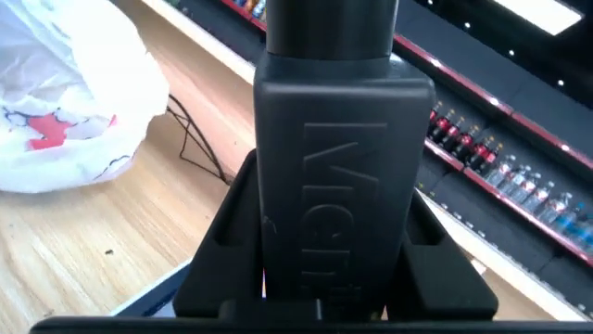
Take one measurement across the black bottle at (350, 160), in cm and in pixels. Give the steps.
Actual size ≈ 3.2 cm
Endpoints: (258, 160), (419, 160)
Apparent size = 419 − 258 = 161 px
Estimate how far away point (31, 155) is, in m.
0.214
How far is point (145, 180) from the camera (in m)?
0.370
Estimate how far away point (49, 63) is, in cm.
36.6
